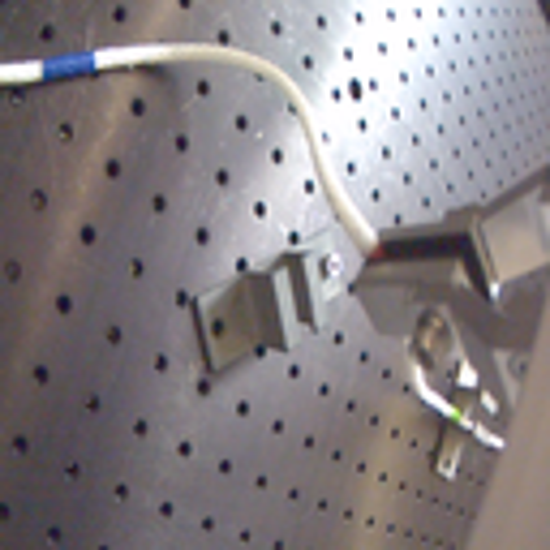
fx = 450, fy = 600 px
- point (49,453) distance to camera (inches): 6.8
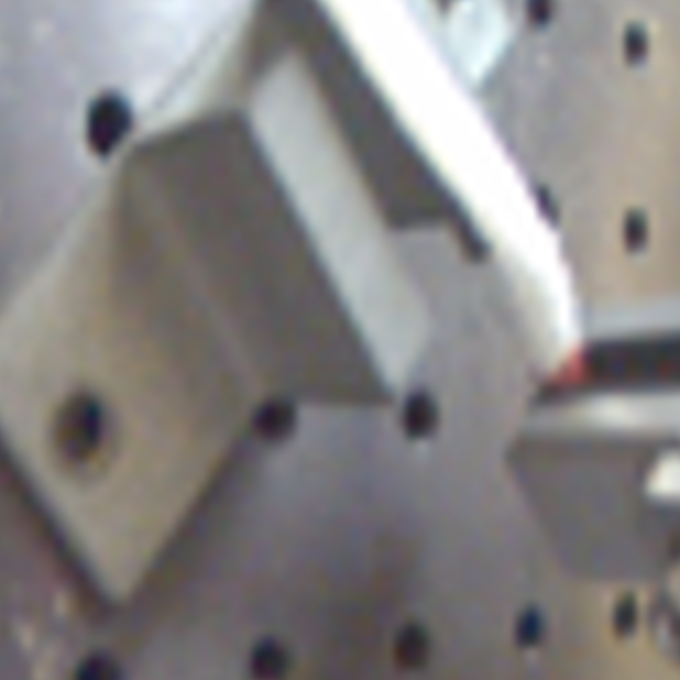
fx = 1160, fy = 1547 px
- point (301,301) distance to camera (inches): 4.9
